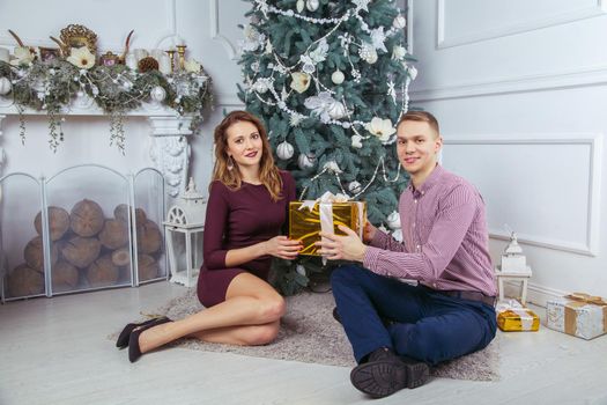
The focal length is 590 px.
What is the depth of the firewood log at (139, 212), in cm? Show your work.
Edges: (113, 210), (148, 219)
Physical size ~ 19.7 cm
Size in the image = sqrt((148 - 113)**2 + (219 - 210)**2) = 36 px
Depth = focal length * physical size / size in the image = 590 * 19.7 / 36 = 322.9 cm
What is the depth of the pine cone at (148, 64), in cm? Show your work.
Edges: (137, 64), (158, 64)
Physical size ~ 12.0 cm
Size in the image = 158 - 137 = 21 px
Depth = focal length * physical size / size in the image = 590 * 12.0 / 21 = 337.1 cm
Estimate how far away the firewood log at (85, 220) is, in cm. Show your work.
Edges: (87, 199), (87, 237)
Physical size ~ 20.7 cm
Size in the image = 237 - 199 = 38 px
Depth = focal length * physical size / size in the image = 590 * 20.7 / 38 = 321.4 cm
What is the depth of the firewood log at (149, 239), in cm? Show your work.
Edges: (149, 220), (149, 254)
Physical size ~ 19.9 cm
Size in the image = 254 - 220 = 34 px
Depth = focal length * physical size / size in the image = 590 * 19.9 / 34 = 345.3 cm
